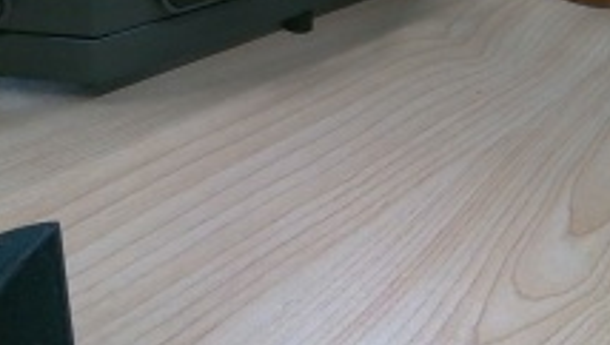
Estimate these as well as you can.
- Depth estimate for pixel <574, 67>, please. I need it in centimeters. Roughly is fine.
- 34 centimeters
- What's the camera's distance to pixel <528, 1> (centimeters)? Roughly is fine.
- 41 centimeters
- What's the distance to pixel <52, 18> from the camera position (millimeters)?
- 232 millimeters
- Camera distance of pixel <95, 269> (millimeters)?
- 187 millimeters
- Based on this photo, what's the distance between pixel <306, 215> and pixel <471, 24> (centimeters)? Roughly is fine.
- 20 centimeters
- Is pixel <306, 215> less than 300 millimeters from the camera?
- Yes
